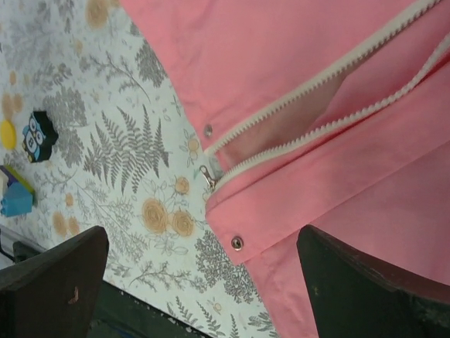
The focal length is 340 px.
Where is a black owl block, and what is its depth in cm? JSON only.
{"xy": [40, 134], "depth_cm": 45.6}
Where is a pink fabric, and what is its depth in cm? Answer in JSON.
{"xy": [411, 186], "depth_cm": 19.1}
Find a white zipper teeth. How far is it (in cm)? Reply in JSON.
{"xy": [436, 56], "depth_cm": 16.2}
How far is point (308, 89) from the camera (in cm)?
22.6
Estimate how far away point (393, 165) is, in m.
0.191
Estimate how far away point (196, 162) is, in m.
0.318
